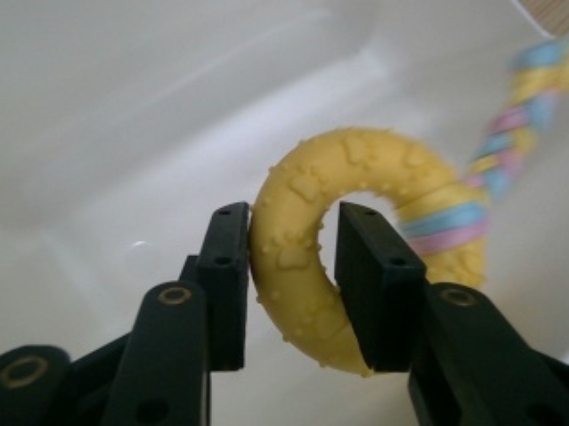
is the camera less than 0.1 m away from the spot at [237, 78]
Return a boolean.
False
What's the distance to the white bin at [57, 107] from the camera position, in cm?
18.2 cm.
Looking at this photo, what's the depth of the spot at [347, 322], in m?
0.096 m.
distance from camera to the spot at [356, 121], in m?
0.250 m.
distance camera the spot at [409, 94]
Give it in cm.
25.5 cm.
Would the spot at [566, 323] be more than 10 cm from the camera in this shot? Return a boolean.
True
